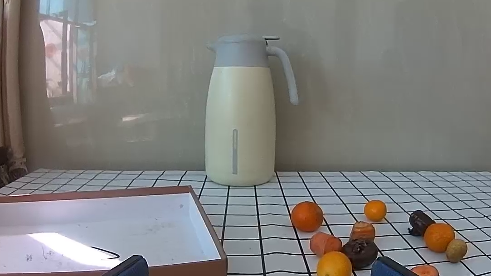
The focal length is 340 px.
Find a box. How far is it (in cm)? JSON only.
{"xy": [38, 239], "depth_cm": 35.5}
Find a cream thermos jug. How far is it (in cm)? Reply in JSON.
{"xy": [239, 104], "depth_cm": 56.9}
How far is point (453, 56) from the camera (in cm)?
68.5
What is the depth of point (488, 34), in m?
0.669
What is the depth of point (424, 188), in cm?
60.8
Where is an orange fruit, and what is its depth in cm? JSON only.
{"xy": [335, 266], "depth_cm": 30.4}
